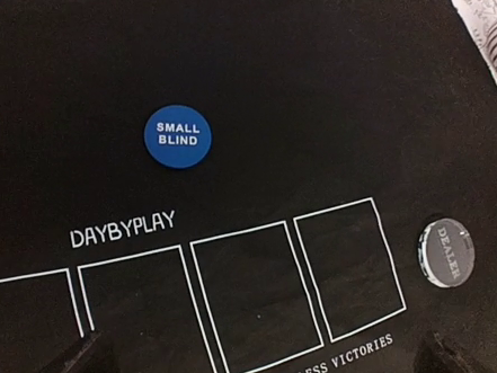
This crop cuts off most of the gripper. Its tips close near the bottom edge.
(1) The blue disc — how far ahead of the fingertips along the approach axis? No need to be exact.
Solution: Counting only the direction the gripper points, the blue disc is ahead of the jaw tips by 19cm.
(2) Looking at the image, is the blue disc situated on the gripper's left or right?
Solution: The side of the gripper that the blue disc is on is the left.
